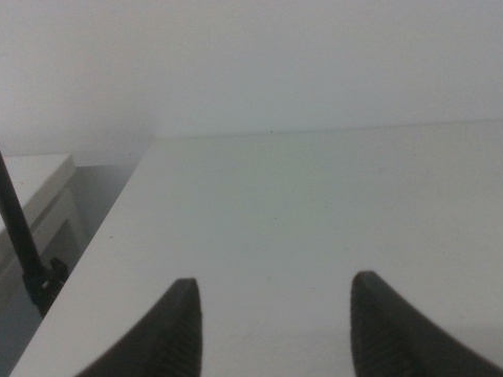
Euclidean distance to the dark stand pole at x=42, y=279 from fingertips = 15 in
